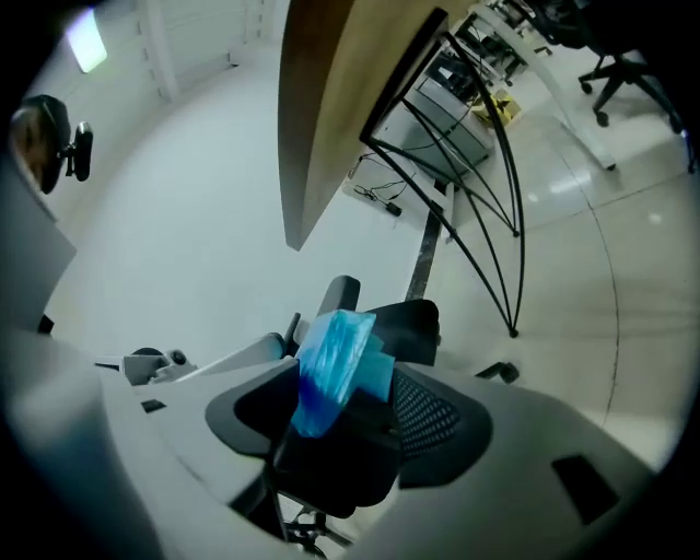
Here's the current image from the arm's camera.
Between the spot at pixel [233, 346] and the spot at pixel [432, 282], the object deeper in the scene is the spot at pixel [432, 282].
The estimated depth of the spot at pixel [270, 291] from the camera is 716 mm.
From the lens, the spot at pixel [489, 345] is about 467 mm away.
